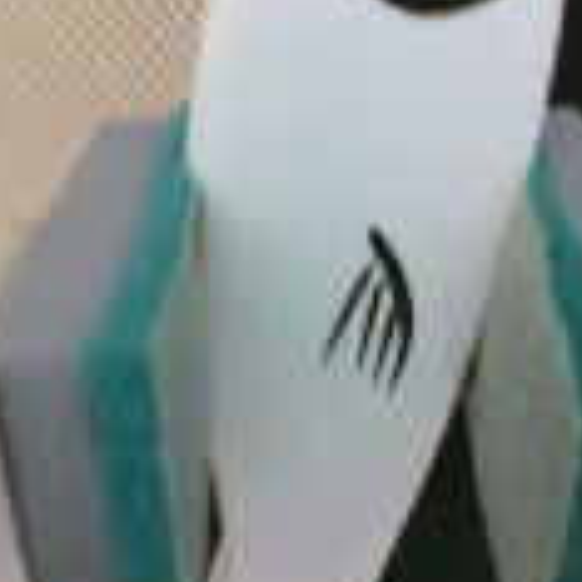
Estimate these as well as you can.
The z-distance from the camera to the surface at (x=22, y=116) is 0.131 m.
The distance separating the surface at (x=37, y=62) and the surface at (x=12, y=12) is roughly 0.008 m.
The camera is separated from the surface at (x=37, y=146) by 0.133 m.
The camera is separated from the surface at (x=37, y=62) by 0.127 m.
